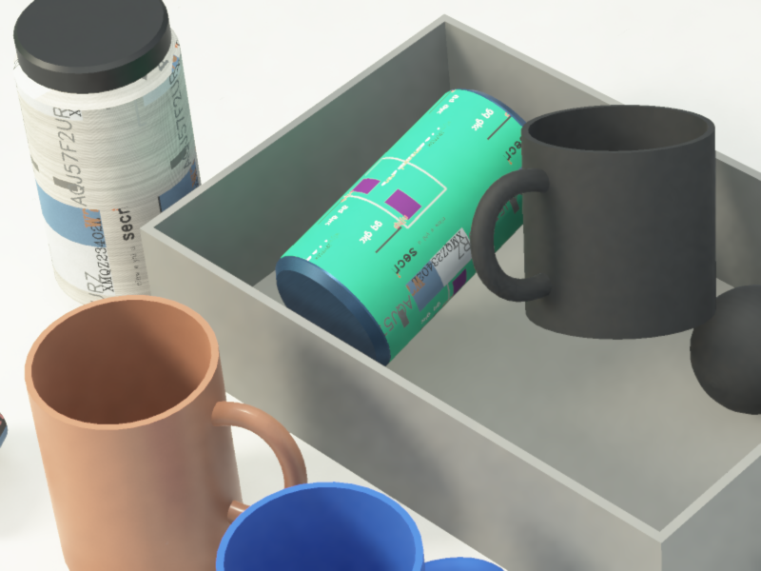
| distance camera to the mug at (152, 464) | 1.21m. |
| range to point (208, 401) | 1.21m. |
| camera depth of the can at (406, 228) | 1.29m. |
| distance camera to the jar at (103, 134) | 1.32m. |
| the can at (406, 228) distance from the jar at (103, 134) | 0.14m. |
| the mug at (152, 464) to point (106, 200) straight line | 0.18m. |
